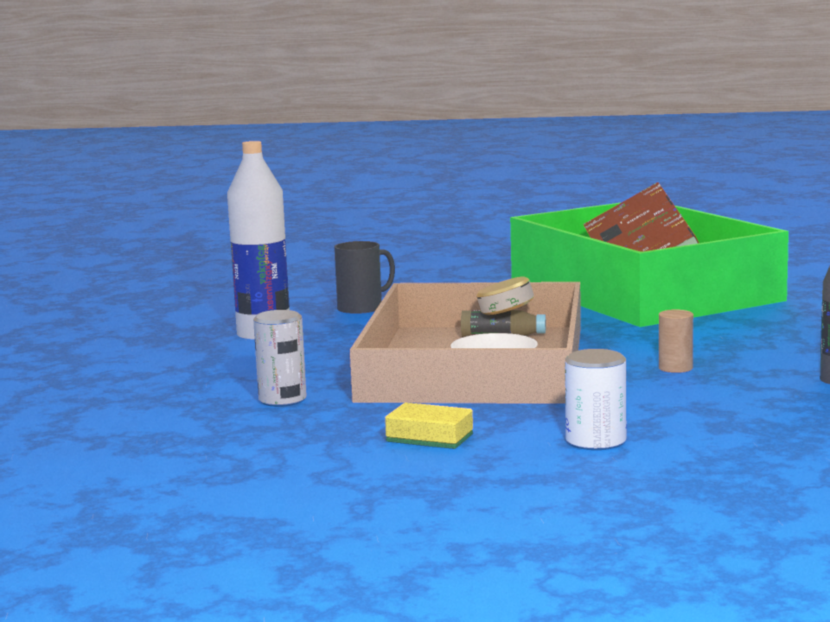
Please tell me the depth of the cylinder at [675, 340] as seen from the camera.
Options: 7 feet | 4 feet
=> 7 feet
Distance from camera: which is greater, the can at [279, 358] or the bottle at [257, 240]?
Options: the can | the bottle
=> the bottle
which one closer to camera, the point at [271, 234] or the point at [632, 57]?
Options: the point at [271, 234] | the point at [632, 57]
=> the point at [271, 234]
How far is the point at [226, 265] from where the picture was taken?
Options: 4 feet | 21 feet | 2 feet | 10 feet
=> 10 feet
